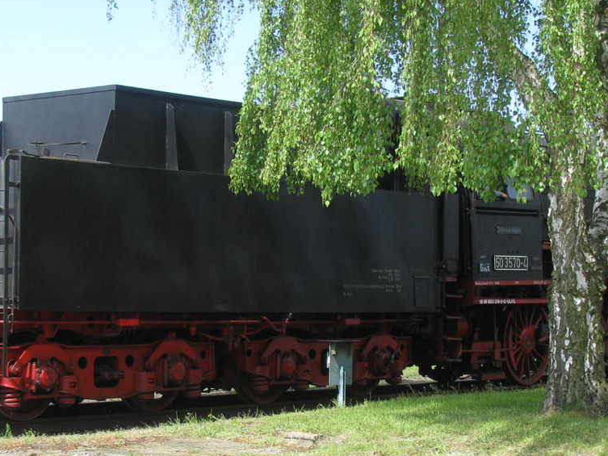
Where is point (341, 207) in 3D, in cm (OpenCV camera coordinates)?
(46, -26, 1255)

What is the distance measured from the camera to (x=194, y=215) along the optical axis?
11.4 metres

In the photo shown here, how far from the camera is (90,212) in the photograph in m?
10.6

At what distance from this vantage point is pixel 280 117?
1015cm

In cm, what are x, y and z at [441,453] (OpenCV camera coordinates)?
(124, 204, 912)

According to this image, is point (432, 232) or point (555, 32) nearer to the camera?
point (555, 32)

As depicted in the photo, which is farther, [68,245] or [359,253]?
[359,253]

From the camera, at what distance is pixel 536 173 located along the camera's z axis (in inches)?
352

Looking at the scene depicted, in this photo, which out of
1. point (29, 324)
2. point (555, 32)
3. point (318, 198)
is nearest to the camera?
point (555, 32)

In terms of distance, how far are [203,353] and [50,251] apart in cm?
254

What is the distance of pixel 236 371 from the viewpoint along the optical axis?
12365 mm

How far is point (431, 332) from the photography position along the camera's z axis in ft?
45.5

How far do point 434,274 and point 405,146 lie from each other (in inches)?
186

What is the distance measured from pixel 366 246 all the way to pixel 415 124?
389 centimetres

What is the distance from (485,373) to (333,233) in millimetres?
3515

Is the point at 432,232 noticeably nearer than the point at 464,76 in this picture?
No

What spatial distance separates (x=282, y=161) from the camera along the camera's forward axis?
1013 centimetres

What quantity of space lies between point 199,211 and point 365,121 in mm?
2707

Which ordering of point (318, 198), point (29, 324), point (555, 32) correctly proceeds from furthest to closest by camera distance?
point (318, 198) > point (29, 324) > point (555, 32)

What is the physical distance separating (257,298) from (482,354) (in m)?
4.08

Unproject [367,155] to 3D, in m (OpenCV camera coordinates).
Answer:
(0.60, -0.68, 9.60)

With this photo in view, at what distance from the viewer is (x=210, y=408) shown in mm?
12183

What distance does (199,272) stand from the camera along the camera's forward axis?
11373 millimetres
